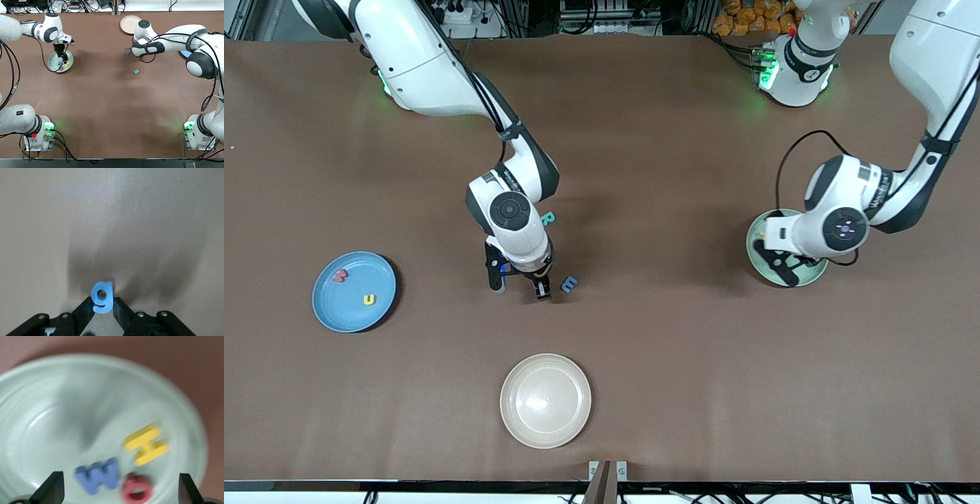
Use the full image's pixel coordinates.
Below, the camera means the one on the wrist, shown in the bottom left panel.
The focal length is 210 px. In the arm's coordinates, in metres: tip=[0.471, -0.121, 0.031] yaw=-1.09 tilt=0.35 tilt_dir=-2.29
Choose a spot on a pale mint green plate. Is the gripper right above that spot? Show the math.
Pale mint green plate: at (10, 436)
Where the gripper would land: (119, 458)
Offset right in the picture: about -0.088 m
Offset up in the picture: about 0.034 m
Picture right, in the arm's axes = (cos(yaw), sin(yaw)) = (cos(-1.09), sin(-1.09)) = (0.462, -0.887)
Picture up, in the arm's axes = (-sin(yaw), cos(yaw)) = (0.887, 0.462)
Move = offset right * picture right + offset up * picture up = -0.088 * (0.462, -0.887) + 0.034 * (0.887, 0.462) = (-0.010, 0.094) m
Target = tip + move = (0.471, -0.121) + (-0.010, 0.094) = (0.461, -0.027) m
Distance to move = sqrt((-0.010)^2 + 0.094^2) = 0.095 m
Lined up (within 0.02 m)? 0.095 >= 0.02, so no
